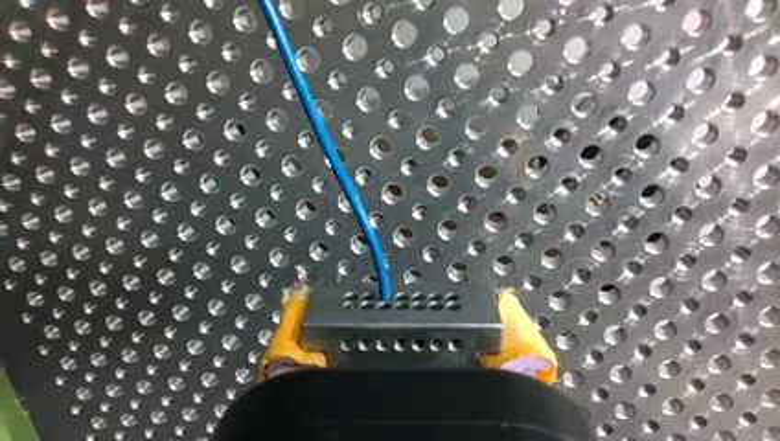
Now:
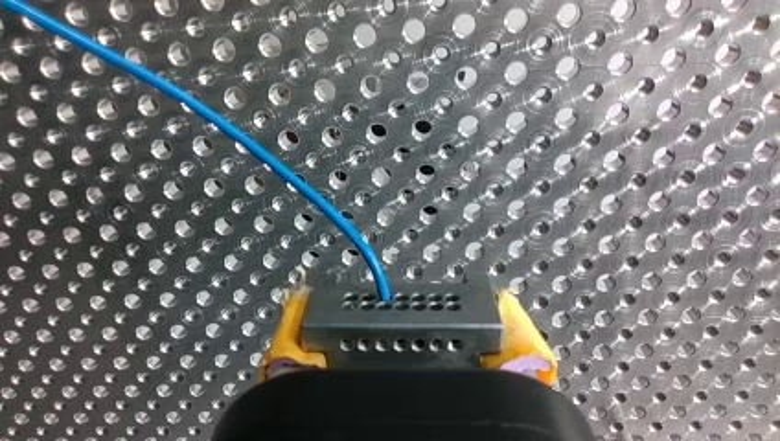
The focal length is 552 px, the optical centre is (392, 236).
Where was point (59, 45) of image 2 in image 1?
[483, 46]
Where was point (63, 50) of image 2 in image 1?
[487, 52]
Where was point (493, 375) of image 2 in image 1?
on the gripper
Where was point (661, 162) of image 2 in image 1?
out of view
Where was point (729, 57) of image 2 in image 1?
out of view
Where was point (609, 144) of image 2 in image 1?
out of view
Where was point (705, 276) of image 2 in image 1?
out of view
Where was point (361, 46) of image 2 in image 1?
out of view
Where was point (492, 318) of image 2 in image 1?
on the gripper
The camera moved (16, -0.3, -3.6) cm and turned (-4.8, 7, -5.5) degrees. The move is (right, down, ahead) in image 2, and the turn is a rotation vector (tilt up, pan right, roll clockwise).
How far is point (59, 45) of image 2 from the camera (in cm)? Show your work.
Match in image 1: (483, 46)
Lens distortion: small
Corrected for the turn = (483, 46) rotated by (4.8, -7, 5.5) degrees = (437, 3)
Disparity in x = 437 - 59 = 378 px
Pixels from centre = 437 - 392 = 45 px
Depth = (focal length * move right - pixels from centre * move ahead) / disparity = (552 * 16 - 45 * (-3.6)) / 378 = (8832 - (-162)) / 378 = 8994 / 378 = 23.8 cm
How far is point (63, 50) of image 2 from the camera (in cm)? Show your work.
Match in image 1: (487, 52)
Lens distortion: small
Corrected for the turn = (487, 52) rotated by (4.8, -7, 5.5) degrees = (440, 9)
Disparity in x = 440 - 63 = 377 px
Pixels from centre = 440 - 392 = 48 px
Depth = (focal length * move right - pixels from centre * move ahead) / disparity = (552 * 16 - 48 * (-3.6)) / 377 = (8832 - (-172.8)) / 377 = 9004.8 / 377 = 23.9 cm
